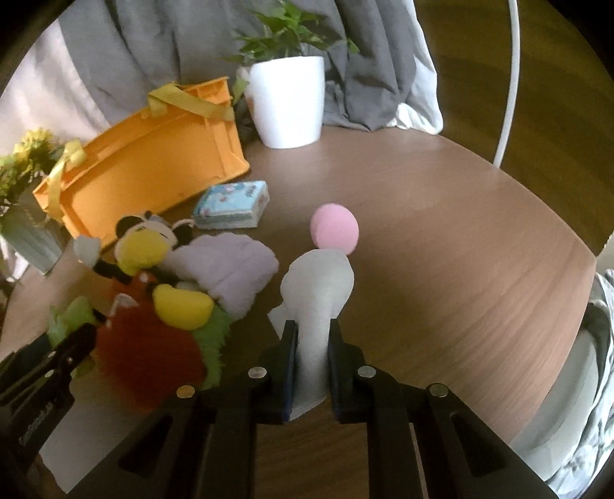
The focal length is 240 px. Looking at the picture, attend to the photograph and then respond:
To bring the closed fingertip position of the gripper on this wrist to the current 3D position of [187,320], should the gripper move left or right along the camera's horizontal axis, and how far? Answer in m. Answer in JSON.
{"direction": "left", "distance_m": 0.070}

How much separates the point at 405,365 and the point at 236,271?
12.3 cm

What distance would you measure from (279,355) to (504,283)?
19.7 cm

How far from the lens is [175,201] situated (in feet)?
0.84

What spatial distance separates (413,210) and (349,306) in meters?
0.13

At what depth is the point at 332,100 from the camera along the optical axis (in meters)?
0.42

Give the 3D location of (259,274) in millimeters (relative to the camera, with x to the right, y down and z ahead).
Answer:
(-34, 7, 156)

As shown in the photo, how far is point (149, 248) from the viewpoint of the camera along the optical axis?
0.12 m

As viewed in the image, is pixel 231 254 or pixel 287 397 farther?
pixel 231 254

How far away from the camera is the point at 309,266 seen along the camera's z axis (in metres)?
0.13

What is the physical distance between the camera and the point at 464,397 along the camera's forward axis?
108mm

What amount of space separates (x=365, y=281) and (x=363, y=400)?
0.12 meters

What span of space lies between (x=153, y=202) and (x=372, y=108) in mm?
398

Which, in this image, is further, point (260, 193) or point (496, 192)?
point (496, 192)

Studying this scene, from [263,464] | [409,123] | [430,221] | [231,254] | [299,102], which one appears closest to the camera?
[263,464]

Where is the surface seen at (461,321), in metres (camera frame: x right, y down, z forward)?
(0.109, 0.042, 0.143)

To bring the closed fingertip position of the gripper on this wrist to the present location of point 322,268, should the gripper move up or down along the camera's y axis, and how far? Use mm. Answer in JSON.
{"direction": "up", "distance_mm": 34}

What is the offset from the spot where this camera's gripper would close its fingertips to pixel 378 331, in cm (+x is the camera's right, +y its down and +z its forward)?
(4.3, 0.8, 1.8)

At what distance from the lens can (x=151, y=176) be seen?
0.744 ft

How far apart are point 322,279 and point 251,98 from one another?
32.2cm

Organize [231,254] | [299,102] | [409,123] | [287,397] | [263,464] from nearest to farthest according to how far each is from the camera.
[287,397], [263,464], [231,254], [299,102], [409,123]

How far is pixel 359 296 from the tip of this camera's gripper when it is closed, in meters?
0.05

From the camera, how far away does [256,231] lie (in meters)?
0.22

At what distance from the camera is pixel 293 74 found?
0.25m

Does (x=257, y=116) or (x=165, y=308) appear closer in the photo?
(x=165, y=308)

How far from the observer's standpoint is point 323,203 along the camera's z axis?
24.2 centimetres

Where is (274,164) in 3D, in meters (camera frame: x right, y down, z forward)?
(-0.053, -0.144, 0.318)
